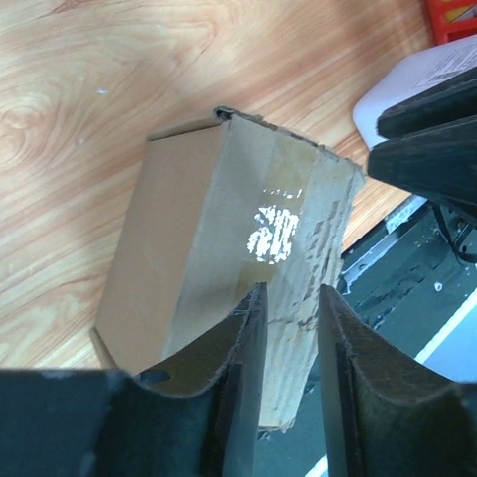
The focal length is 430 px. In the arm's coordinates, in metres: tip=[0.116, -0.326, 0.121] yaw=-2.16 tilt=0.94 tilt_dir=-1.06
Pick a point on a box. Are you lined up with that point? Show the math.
Box: pixel (245, 193)
Going straight down, the gripper lands at: (280, 289)
Error right in the picture ≈ -0.014 m
Error up in the picture ≈ 0.034 m
Picture right, in the arm's axes = (cos(yaw), sin(yaw)) = (cos(-2.16), sin(-2.16)) = (-0.556, -0.831)
Picture up, in the arm's axes = (-sin(yaw), cos(yaw)) = (0.831, -0.556)
Move = error right · picture right + error up · picture up = -0.014 · (-0.556, -0.831) + 0.034 · (0.831, -0.556) = (0.036, -0.007) m
Target = tip + move = (0.116, -0.326) + (0.036, -0.007) = (0.152, -0.333) m
Length of the move = √(0.036² + (-0.007)²) = 0.037 m
Lined up (within 0.02 m)? 0.037 ≥ 0.02, so no
